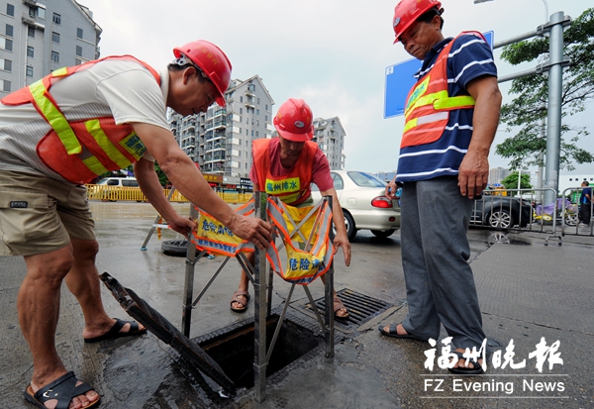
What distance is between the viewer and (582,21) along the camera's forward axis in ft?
39.0

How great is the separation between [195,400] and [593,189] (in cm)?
970

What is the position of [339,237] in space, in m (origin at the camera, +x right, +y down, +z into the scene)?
(0.28, 0.22, 1.96)

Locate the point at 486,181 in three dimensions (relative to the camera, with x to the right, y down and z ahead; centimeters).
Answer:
(102, -12, 159)

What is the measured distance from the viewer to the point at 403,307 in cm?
261

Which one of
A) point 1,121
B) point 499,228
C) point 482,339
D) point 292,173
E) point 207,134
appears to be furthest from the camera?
point 207,134

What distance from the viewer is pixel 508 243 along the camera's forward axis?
628 cm

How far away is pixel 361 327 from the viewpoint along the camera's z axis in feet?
7.31

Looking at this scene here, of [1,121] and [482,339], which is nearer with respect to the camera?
[1,121]

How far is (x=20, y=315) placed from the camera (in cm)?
141

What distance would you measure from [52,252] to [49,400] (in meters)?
0.67

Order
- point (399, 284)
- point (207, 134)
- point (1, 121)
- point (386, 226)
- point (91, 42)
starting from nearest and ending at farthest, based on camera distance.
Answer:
point (1, 121) < point (399, 284) < point (386, 226) < point (91, 42) < point (207, 134)

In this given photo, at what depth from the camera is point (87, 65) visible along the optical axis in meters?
1.43

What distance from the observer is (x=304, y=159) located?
97.2 inches

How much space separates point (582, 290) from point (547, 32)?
429 inches

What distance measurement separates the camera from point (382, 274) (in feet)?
12.0

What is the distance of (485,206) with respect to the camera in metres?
8.82

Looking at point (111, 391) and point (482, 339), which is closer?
point (111, 391)

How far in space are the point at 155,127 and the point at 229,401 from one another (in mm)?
1301

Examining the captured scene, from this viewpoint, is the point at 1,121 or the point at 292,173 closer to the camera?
the point at 1,121

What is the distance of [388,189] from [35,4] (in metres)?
51.4

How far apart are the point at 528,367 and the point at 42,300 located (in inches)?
103

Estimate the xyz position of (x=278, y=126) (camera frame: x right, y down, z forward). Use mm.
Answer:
(-142, -608, 2295)
